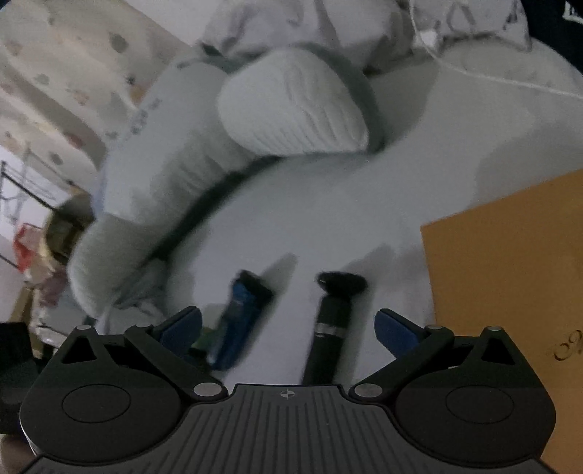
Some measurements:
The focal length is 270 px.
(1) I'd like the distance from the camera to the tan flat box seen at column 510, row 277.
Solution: 13.4 cm
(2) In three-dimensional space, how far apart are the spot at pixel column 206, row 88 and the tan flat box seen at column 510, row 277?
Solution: 48.1 cm
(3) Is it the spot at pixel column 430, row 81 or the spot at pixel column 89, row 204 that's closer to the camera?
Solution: the spot at pixel column 430, row 81
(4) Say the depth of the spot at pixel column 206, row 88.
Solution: 39.6 cm
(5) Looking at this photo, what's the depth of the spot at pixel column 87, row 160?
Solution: 101.3 cm
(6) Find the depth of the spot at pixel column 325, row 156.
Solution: 40.6 cm
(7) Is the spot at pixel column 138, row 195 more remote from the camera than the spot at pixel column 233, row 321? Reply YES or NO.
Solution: YES
